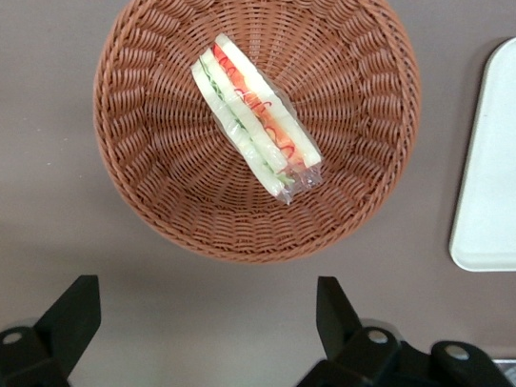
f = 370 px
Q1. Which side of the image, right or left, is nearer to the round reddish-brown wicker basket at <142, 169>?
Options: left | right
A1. left

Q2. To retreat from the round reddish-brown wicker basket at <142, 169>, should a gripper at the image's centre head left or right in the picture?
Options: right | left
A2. right

